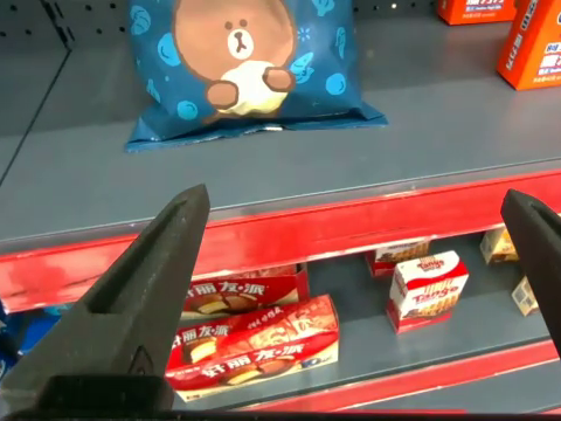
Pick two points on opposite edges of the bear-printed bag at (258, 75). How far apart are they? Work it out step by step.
True span ≈ 16.7 cm
Edges: (140, 75), (355, 75)
Span in the image = 355 - 140 = 215 px
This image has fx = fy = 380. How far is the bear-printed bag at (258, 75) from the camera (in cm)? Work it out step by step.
Distance = focal length * true span / span in the image = 380 * 16.7 / 215 = 29.5 cm
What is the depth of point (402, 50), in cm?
44.5
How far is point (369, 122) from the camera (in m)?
0.34
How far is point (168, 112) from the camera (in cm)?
28.6
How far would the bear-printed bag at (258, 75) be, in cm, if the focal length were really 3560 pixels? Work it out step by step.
Distance = focal length * true span / span in the image = 3560 * 16.7 / 215 = 276.5 cm
